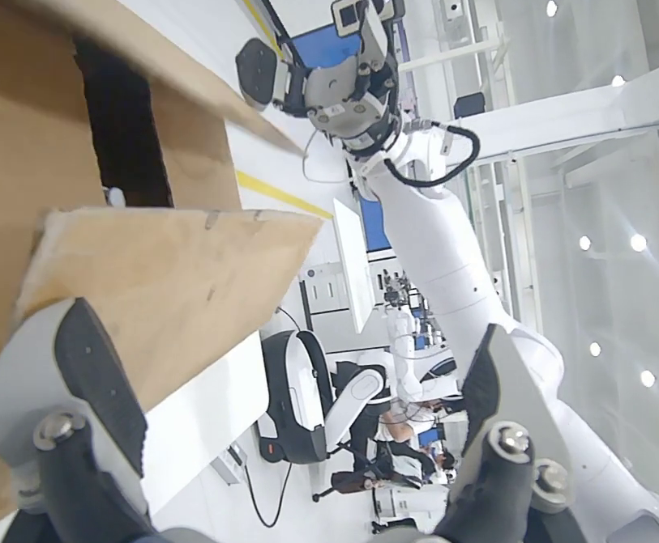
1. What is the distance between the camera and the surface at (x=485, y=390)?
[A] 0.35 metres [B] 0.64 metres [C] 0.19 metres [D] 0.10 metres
D
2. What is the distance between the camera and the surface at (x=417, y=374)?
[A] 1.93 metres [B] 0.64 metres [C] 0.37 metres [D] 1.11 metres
A
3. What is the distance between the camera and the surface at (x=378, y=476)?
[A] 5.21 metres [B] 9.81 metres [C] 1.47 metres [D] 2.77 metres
D
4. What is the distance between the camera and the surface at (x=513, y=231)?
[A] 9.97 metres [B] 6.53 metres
B
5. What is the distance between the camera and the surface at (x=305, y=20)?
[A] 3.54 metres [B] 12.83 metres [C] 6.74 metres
A
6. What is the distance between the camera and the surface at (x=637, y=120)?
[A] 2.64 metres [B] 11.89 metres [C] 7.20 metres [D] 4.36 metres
D
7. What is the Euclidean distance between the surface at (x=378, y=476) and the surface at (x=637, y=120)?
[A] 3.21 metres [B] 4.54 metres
B
